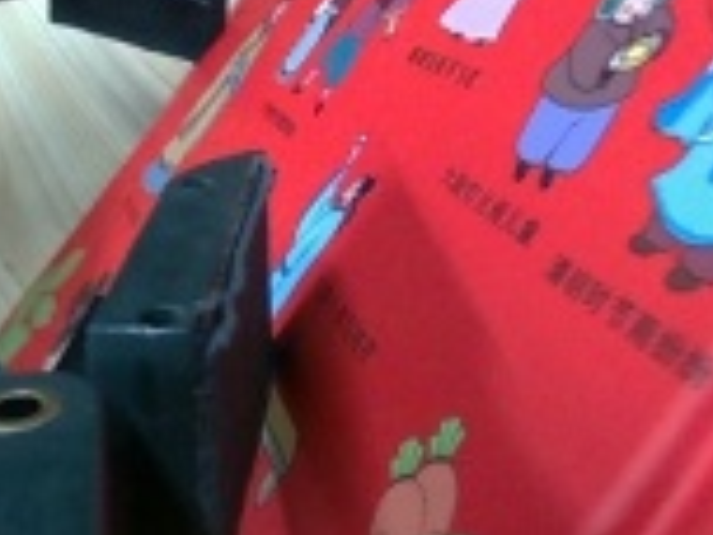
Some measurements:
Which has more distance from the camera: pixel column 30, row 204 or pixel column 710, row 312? pixel column 30, row 204
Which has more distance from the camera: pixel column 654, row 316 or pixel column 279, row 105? pixel column 279, row 105
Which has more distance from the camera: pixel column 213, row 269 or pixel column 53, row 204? pixel column 53, row 204
